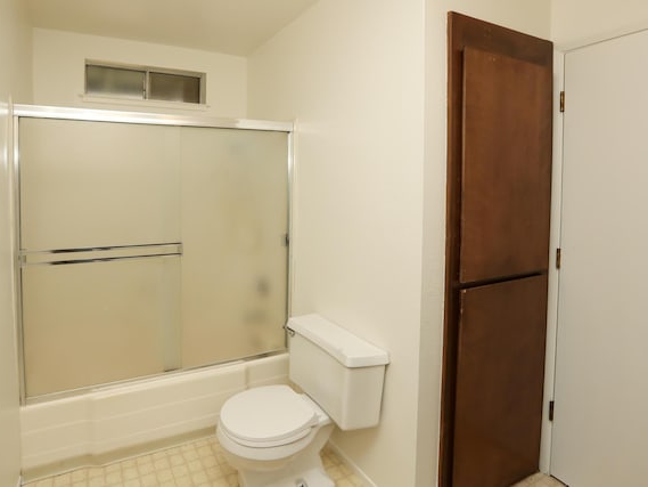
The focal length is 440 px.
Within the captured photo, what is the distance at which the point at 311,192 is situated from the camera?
8.10 ft

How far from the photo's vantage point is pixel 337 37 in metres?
2.13

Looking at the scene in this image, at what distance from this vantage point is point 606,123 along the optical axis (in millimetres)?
1834

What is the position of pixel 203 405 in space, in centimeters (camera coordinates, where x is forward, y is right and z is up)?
(241, -67, -90)

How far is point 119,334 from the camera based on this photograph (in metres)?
2.28

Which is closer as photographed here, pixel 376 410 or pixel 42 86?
pixel 376 410

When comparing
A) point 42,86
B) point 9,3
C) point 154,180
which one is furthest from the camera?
point 42,86

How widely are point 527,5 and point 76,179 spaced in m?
2.23

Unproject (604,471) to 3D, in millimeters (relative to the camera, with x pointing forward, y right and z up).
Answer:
(1901, 1195, -973)

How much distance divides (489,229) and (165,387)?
1801mm

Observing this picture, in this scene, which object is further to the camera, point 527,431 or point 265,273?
point 265,273

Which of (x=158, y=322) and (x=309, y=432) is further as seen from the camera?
(x=158, y=322)

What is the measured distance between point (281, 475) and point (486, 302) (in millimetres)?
1193

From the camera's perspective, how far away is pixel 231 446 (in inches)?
69.1

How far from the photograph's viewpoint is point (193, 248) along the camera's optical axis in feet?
8.00

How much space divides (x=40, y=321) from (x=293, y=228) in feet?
4.62

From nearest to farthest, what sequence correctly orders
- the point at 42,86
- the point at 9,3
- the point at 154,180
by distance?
the point at 9,3 → the point at 154,180 → the point at 42,86

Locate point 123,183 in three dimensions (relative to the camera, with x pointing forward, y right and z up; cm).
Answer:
(223, -104, 31)

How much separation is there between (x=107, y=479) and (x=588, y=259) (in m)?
2.43

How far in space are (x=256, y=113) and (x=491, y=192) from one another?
77.5 inches

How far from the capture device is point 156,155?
90.8 inches

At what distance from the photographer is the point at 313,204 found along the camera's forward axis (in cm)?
245

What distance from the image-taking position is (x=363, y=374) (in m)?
1.85
